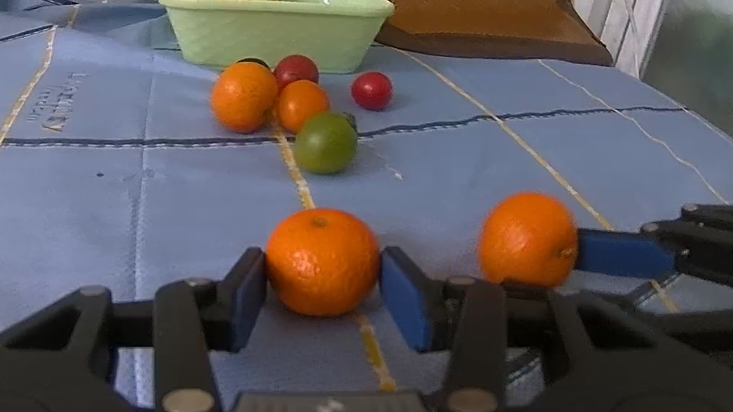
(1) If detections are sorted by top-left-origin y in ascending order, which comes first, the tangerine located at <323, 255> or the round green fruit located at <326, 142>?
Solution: the round green fruit
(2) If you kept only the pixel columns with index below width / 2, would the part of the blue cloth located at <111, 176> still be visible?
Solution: yes
